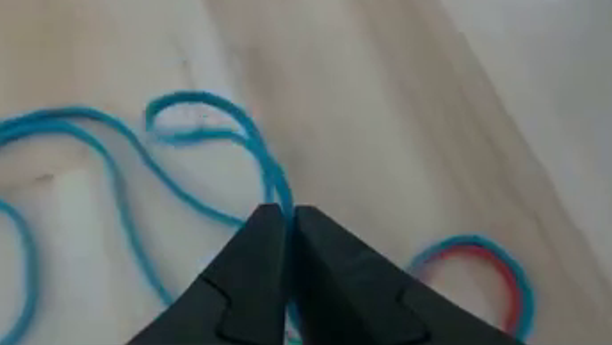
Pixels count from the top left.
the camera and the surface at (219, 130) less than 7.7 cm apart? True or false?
False
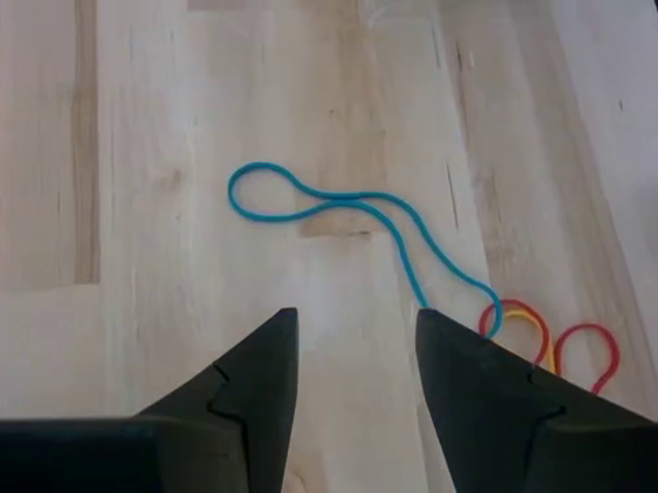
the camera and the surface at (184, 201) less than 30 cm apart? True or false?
True
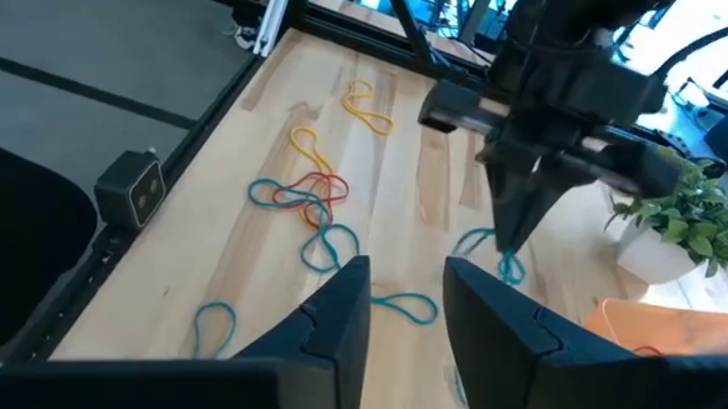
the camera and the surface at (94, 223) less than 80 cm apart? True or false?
True
